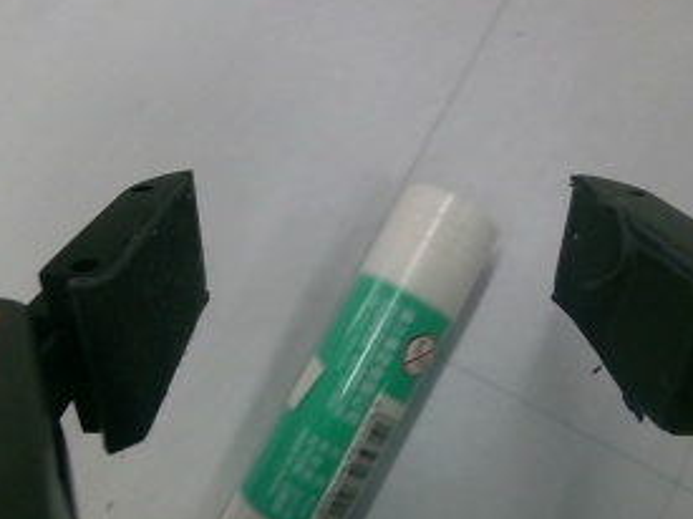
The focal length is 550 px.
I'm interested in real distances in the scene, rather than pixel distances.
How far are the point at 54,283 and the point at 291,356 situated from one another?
0.267 ft

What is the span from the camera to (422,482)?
0.448ft

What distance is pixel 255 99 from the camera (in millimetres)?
165

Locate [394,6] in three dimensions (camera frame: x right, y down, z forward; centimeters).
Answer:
(1.5, -7.7, 16.6)

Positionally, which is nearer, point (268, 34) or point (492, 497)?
point (492, 497)

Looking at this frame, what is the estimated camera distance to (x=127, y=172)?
0.539ft

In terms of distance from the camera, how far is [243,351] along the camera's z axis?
0.488 feet

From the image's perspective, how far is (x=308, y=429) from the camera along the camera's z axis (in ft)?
0.387

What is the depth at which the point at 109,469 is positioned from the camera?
0.146m

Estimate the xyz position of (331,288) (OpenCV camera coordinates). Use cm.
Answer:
(-0.4, 0.8, 15.0)

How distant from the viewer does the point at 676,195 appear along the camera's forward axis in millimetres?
146

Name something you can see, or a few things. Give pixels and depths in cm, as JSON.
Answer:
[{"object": "green label", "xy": [366, 386], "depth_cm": 11.9}]

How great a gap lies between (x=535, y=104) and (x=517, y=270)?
0.048m

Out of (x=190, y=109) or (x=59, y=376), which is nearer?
(x=59, y=376)

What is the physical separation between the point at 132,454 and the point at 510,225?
0.119 m

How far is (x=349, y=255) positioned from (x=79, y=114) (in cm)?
9.7

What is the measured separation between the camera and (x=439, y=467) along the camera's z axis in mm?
137
